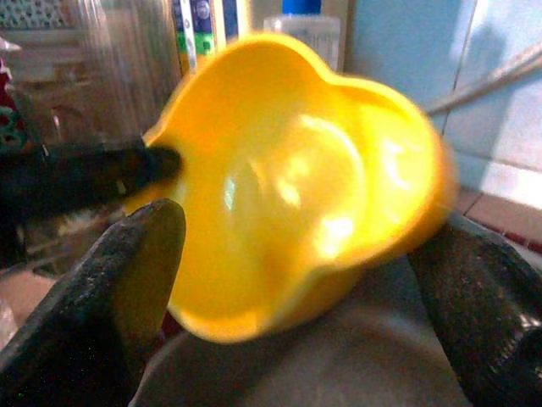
Work out how far the spot at pixel (2, 40) is from the camera's viewpoint. Report lengths in centimeters. -> 34.9 cm or so.
What's the camera depth reading for the bowl @ (296, 186), in centimeters? -> Its depth is about 15.1 cm.
Out of the spot at pixel (446, 287) and the spot at pixel (305, 175), which is closer in? -> It looks like the spot at pixel (446, 287) is nearer.
